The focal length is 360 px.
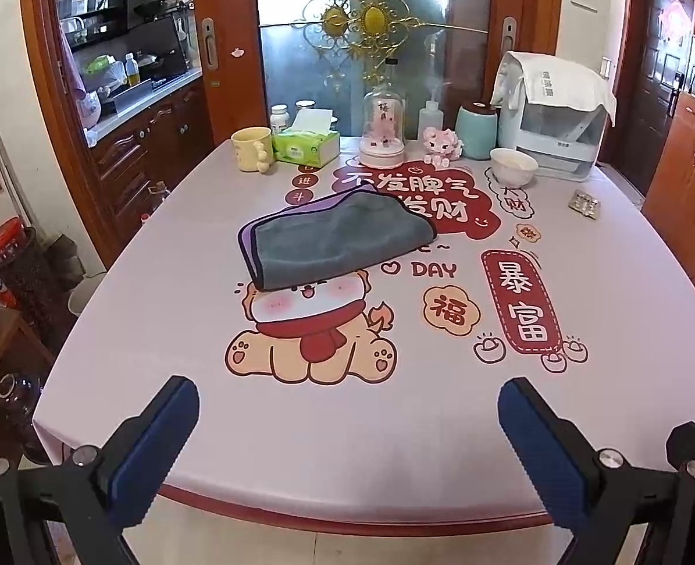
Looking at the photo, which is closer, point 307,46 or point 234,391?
point 234,391

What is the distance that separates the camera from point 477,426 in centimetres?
35.3

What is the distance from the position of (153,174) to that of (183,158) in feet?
1.118

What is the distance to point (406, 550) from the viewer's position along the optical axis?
0.797 m

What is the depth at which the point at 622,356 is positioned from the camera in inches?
15.76

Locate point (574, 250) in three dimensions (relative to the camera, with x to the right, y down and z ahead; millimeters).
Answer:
(424, -59, 572)

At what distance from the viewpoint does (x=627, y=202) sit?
72.0 cm

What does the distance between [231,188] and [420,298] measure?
1.575 ft

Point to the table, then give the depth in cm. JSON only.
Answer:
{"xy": [405, 443], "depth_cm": 34.4}

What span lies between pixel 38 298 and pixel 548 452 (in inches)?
64.34

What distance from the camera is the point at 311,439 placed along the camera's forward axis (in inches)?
13.76

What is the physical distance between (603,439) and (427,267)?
358 millimetres

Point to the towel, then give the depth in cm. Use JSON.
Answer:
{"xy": [335, 240], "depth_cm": 56.0}

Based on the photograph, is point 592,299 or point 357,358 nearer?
point 357,358

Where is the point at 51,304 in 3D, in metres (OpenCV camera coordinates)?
(-1.253, 0.096, 1.132)

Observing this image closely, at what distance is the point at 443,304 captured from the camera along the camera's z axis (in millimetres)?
484

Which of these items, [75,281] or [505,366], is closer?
[505,366]

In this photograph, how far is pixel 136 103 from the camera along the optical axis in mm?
1433

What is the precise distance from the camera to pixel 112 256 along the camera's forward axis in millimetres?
1349
